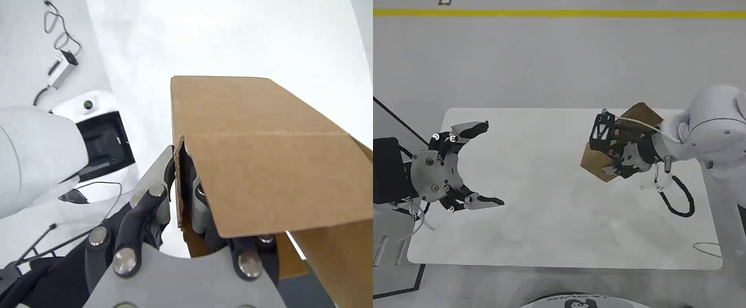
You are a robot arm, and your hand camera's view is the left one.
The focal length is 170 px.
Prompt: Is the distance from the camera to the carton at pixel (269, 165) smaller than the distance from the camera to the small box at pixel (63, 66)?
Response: yes

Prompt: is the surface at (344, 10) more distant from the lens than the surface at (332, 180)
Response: yes

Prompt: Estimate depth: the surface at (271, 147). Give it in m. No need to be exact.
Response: approximately 0.09 m

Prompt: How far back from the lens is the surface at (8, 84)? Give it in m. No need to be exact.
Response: approximately 1.27 m

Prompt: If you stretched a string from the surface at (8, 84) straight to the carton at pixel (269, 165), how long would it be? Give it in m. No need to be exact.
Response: approximately 2.00 m

